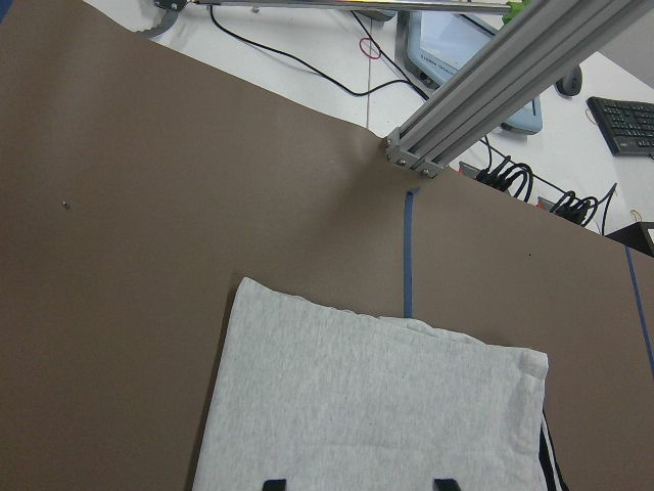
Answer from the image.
how far away is point (185, 427) from the camera in this shot
(A) 0.328 m
(B) 0.188 m
(C) 0.107 m
Answer:
A
how far away is point (41, 370) from the camera in this shot
(A) 2.971 m
(B) 0.644 m
(C) 1.384 m
(D) 0.300 m
Answer:
D
how far away is point (429, 368) from the camera in this shot
(A) 0.296 m
(B) 0.446 m
(C) 0.673 m
Answer:
B
how far away is point (607, 408) from the camera in this shot
(A) 1.104 m
(B) 0.548 m
Answer:
B
how far away is point (445, 342) from the camera in this shot
(A) 0.711 m
(B) 0.465 m
Answer:
B
how far away is point (436, 71) from the camera in this shot
(A) 0.779 m
(B) 1.564 m
Answer:
A
